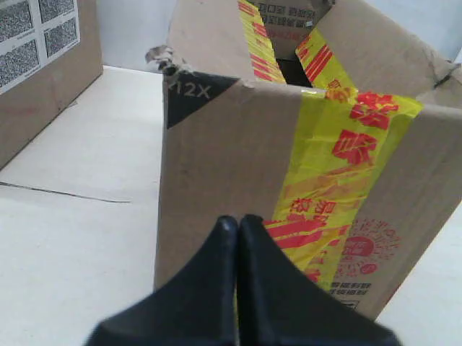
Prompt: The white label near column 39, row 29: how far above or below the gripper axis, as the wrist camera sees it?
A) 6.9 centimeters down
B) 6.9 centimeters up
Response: B)

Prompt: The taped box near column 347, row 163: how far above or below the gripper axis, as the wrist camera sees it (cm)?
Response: 1.4 centimeters up.

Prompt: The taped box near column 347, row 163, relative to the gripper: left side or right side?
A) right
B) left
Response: A)

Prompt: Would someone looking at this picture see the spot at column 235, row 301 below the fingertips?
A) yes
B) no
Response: A)

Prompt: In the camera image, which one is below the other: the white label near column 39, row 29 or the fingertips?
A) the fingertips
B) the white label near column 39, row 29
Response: A)

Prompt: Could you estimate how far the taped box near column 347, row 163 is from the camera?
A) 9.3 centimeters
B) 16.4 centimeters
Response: B)

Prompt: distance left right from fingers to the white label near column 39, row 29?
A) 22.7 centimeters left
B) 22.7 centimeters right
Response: A)

